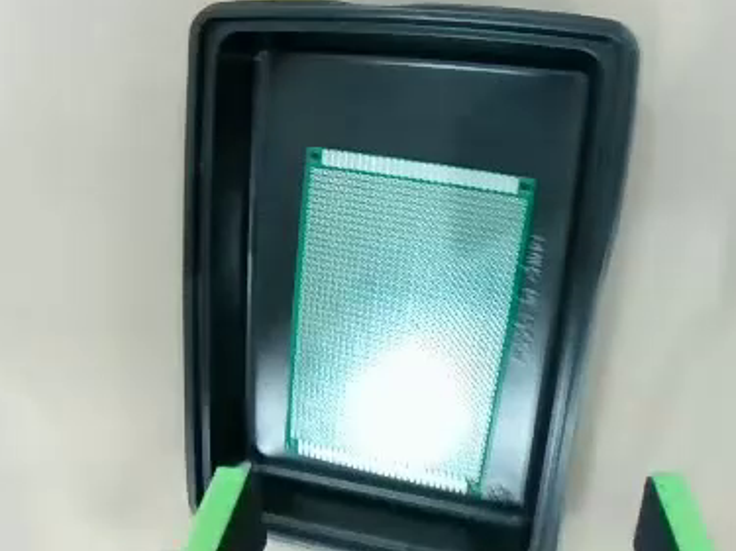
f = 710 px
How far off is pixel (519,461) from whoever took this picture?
9.8 inches
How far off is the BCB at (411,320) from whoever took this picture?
9.8 inches
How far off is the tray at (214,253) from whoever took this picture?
9.5 inches
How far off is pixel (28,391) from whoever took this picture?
12.5 inches
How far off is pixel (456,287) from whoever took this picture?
9.4 inches
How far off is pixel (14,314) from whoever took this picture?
12.2 inches
